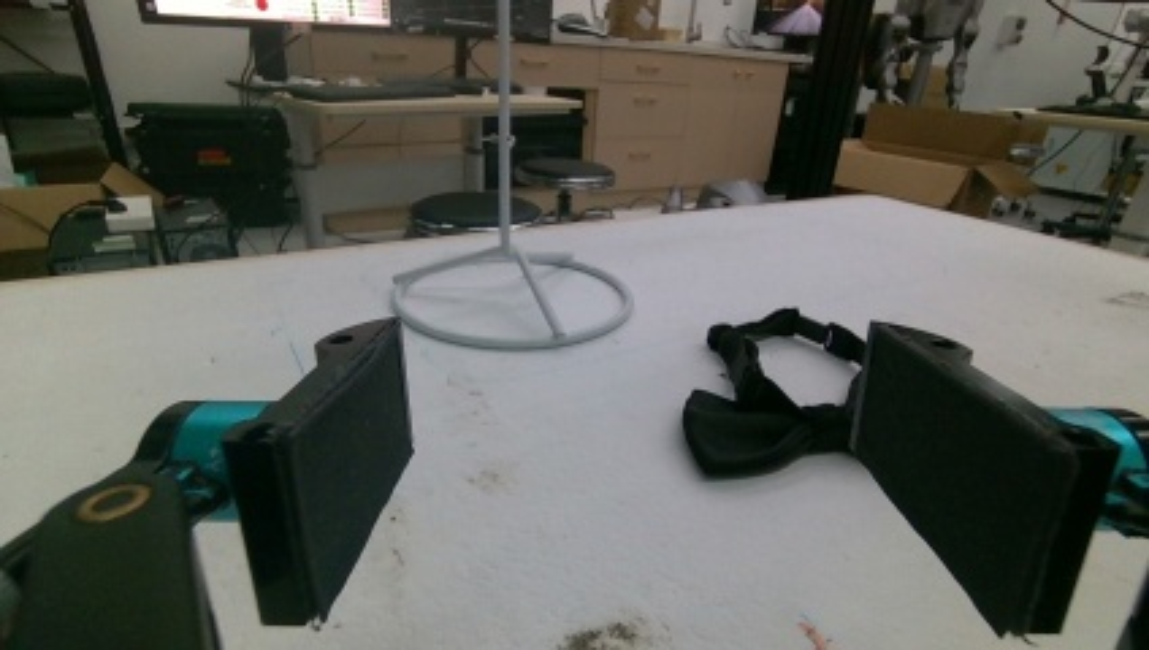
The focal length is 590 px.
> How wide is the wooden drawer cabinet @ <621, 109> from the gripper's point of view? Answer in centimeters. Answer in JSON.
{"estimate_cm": 25.0}
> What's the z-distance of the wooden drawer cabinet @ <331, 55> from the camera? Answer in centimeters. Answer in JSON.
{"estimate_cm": 218.8}
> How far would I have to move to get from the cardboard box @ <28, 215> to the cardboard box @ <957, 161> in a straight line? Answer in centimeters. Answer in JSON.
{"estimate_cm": 275.2}
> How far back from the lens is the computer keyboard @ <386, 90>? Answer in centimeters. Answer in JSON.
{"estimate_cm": 145.1}
